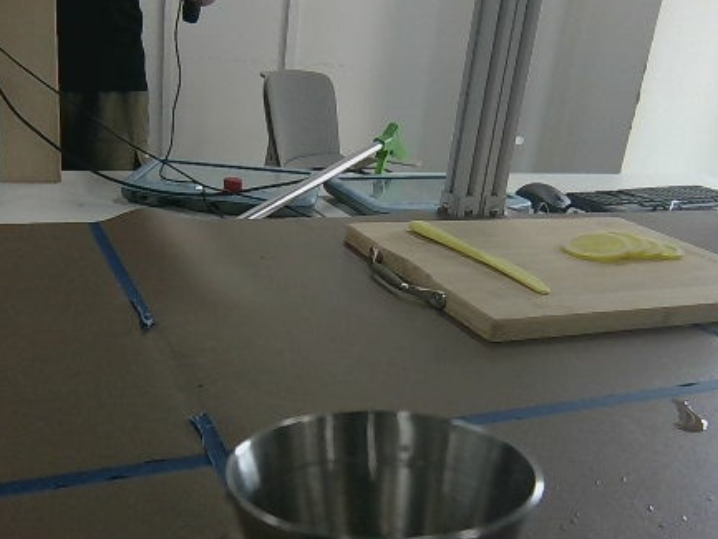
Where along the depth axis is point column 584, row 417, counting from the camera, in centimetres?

43.6 centimetres

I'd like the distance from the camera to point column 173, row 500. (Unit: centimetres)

32.1 centimetres

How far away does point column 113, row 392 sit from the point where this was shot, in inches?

15.7 inches

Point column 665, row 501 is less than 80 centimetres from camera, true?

yes

